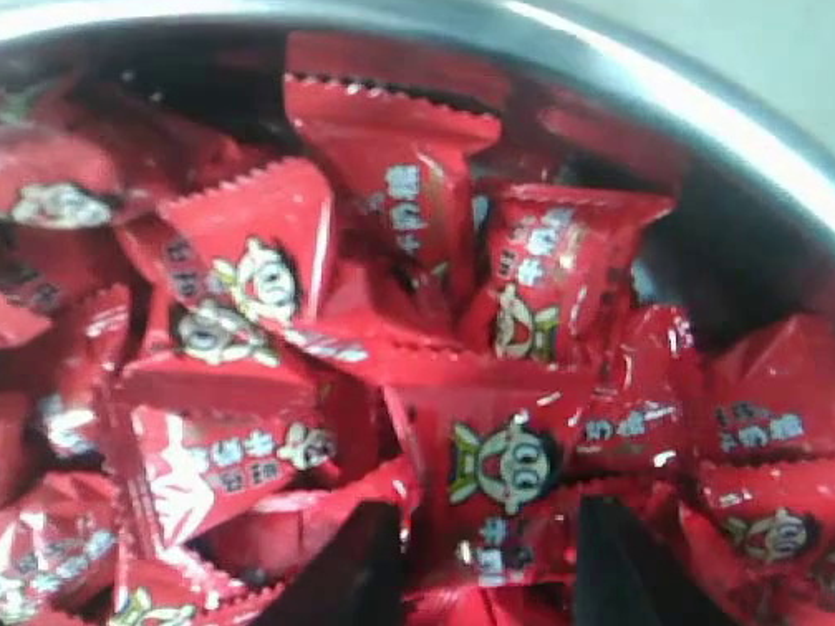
Prompt: to reach the bowl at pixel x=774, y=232 do the jaws go right?
Response: Yes.

Prompt: Robot, how far forward along the approach axis is the red candy at pixel x=565, y=242 from your fingertips?
Response: Roughly 1.3cm.

Prompt: Checking alignment with the red candy at pixel x=565, y=242: does the arm go left or right?
Response: Right.

Prompt: Please tell me how far I should go up or down in the tool frame to center on the bowl.
Response: Up: 4.8cm.

